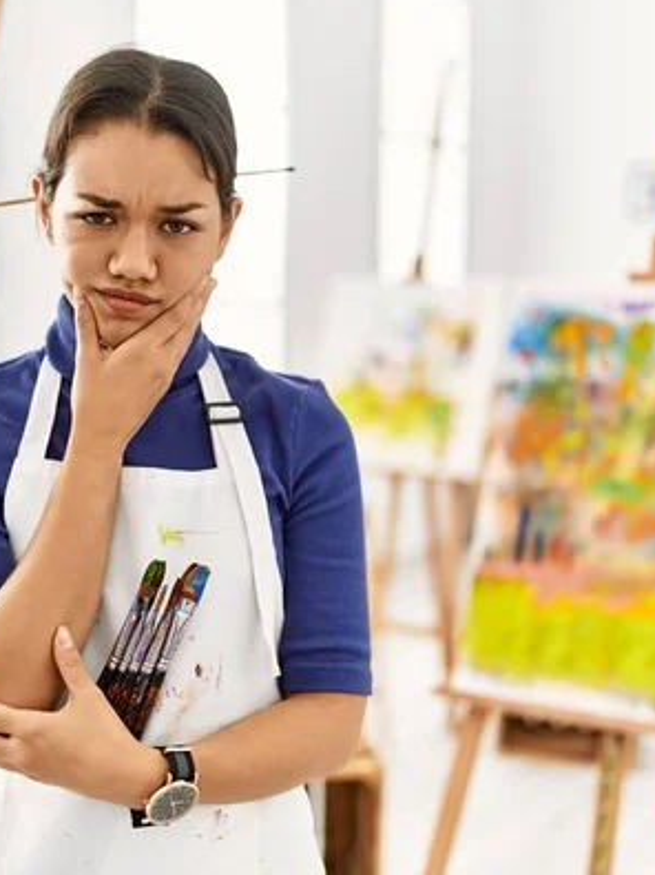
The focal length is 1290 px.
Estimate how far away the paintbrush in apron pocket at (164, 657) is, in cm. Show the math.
Edge pixels: (199, 563), (129, 729)
Real span ≈ 15.1 cm
Span in the image = √((199 − 129)² + (729 − 563)²) = 180 px
Depth = focal length × real span ÷ span in the image = 1290 × 15.1 ÷ 180 = 108.2 cm
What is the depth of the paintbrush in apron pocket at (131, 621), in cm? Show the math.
Edge pixels: (161, 560), (104, 693)
Real span ≈ 12.0 cm
Span in the image = √((161 − 104)² + (693 − 560)²) = 145 px
Depth = focal length × real span ÷ span in the image = 1290 × 12.0 ÷ 145 = 106.8 cm
